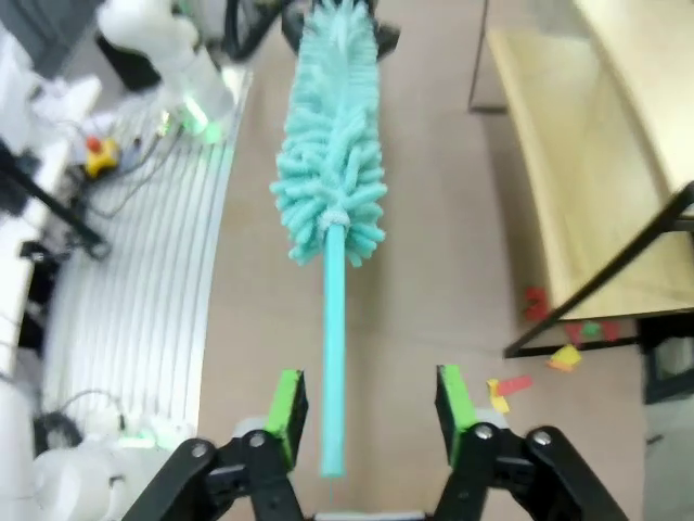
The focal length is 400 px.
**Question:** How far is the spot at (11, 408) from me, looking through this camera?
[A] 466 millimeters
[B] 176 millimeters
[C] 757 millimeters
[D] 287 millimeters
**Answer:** D

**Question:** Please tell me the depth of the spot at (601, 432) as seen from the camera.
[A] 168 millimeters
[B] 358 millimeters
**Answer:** B

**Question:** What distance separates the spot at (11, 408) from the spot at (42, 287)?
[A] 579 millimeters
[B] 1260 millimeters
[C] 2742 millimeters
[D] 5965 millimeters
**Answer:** A

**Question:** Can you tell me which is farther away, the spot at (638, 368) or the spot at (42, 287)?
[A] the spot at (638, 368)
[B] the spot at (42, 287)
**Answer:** B

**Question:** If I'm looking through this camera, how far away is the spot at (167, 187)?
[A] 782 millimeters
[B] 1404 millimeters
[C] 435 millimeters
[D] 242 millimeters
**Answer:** A

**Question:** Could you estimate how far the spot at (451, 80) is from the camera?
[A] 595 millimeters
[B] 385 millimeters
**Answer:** A

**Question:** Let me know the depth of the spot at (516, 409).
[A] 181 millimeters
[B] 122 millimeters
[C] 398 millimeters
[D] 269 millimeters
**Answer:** C

